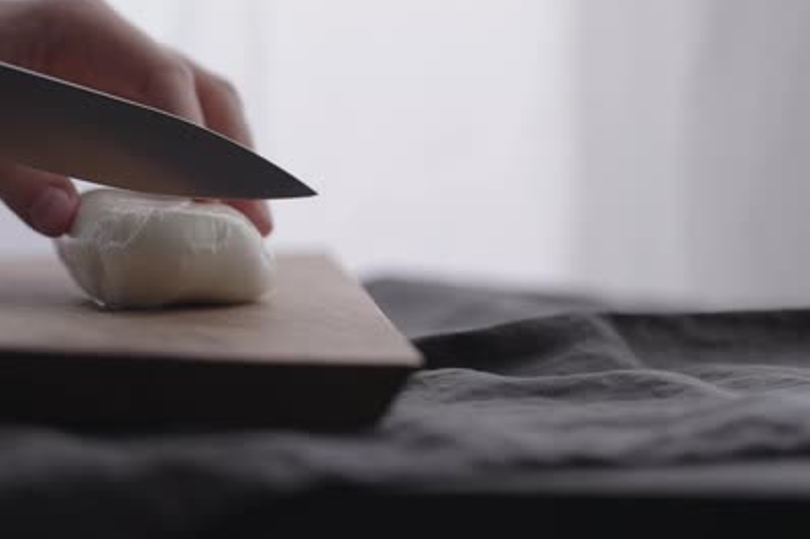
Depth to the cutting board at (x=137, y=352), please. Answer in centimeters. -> ~60.0 cm
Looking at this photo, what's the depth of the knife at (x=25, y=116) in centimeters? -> ~72.2 cm
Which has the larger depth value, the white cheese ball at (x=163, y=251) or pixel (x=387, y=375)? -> The white cheese ball at (x=163, y=251)
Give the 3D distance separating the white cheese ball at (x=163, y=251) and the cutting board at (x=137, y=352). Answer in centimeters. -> ~10.1 cm
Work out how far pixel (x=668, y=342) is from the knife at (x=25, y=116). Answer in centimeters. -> ~24.0 cm
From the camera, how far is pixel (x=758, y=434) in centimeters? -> ~60.6 cm
